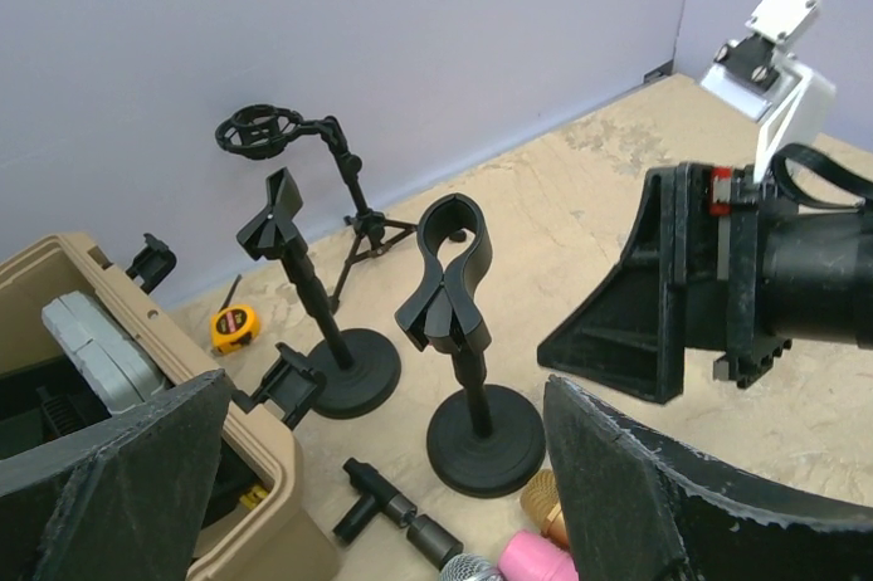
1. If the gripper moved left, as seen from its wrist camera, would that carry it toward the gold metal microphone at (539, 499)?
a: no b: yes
a: no
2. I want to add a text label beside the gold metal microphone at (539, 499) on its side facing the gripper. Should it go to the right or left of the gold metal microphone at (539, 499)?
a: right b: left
b: left
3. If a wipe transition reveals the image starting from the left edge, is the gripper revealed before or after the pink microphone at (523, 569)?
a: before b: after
a: before
